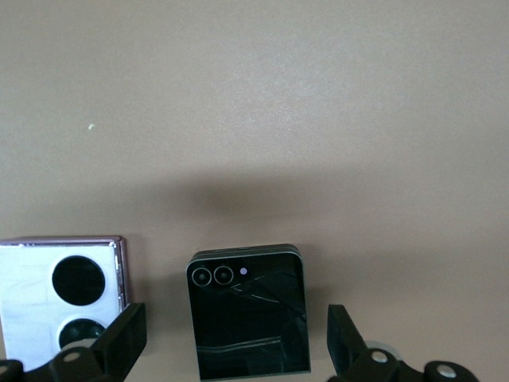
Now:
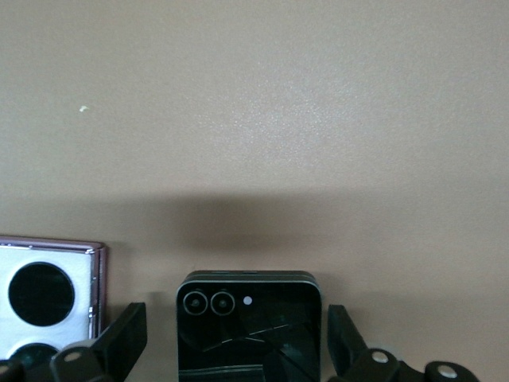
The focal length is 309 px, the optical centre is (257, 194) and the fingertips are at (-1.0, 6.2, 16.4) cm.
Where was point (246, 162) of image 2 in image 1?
[238, 151]
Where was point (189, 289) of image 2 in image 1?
[195, 266]
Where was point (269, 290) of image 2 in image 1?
[260, 261]
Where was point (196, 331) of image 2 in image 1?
[205, 299]
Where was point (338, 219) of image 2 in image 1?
[323, 192]
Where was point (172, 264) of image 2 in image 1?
[180, 247]
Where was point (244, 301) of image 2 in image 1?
[241, 271]
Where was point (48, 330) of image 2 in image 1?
[88, 308]
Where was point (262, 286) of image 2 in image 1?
[254, 259]
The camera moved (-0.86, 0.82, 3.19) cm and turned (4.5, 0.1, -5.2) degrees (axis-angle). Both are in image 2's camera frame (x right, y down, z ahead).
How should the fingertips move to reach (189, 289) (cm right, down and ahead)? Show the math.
Match in image 1: (195, 266)
Lens distortion: small
Without the rotation = (195, 266) rotated by (-4.5, -0.1, 5.2) degrees = (186, 286)
Shift in x = 186 − 189 = -3 px, too small to triangulate
Depth ≈ 15.0 cm
Right of the camera = (x − centre x) × depth / focal length = (189 − 257) × 15.0 / 309 = -3.3 cm
Down from the camera = (y − centre y) × depth / focal length = (289 − 194) × 15.0 / 309 = 4.6 cm
Offset = (right, down, depth) − fingertips = (-3.3, 4.6, 15.0) − (-1.0, 6.2, 16.4) = (-2.3, -1.6, -1.4) cm
Would the fingertips close on that exact spot? maybe
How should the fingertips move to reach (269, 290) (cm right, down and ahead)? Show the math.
Match in image 1: (260, 261)
Lens distortion: small
Without the rotation = (260, 261) rotated by (-4.5, -0.1, 5.2) degrees = (252, 287)
Shift in x = 252 − 269 = -17 px
Pixels from centre = 252 − 257 = -5 px
Depth = (focal length × move right − pixels from centre × move ahead) / shift = (309 × (-0.86) − (-5) × 3.19) / (-17) = (-265.74 − (-15.95)) / (-17) = -249.79 / (-17) = 14.7 cm
Right of the camera = (x − centre x) × depth / focal length = (269 − 257) × 14.7 / 309 = 0.6 cm
Down from the camera = (y − centre y) × depth / focal length = (290 − 194) × 14.7 / 309 = 4.6 cm
Offset = (right, down, depth) − fingertips = (0.6, 4.6, 14.7) − (-1.0, 6.2, 16.4) = (1.6, -1.6, -1.7) cm
Would the fingertips close on that exact spot? maybe
